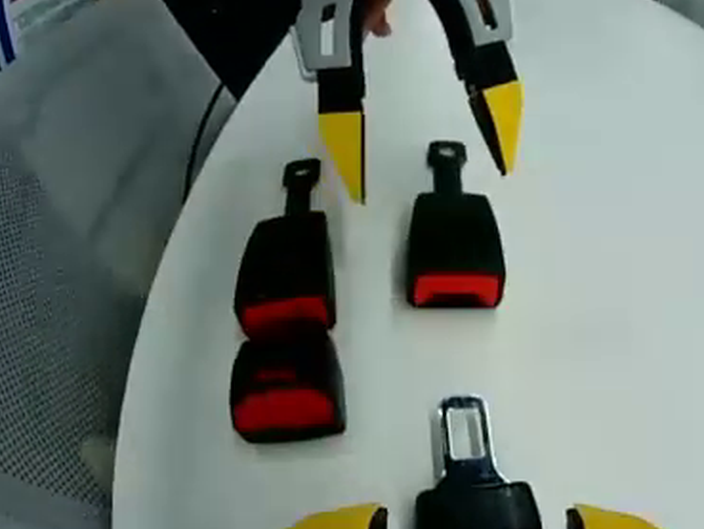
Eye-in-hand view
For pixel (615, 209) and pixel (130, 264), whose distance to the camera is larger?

Pixel (130, 264)

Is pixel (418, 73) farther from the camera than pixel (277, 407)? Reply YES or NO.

YES

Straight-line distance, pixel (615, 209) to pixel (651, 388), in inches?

5.8 inches

